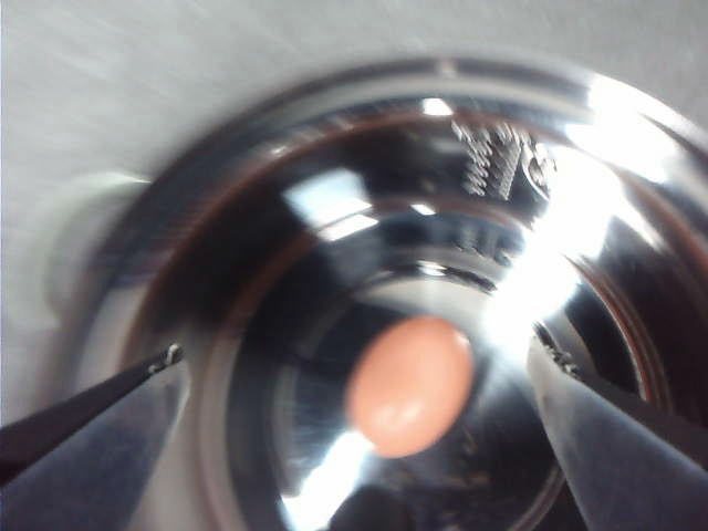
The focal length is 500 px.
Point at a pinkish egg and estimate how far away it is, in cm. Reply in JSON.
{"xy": [409, 385], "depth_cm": 18.7}
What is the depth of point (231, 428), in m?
0.21
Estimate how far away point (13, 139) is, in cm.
37.3
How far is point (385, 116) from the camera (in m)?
0.18
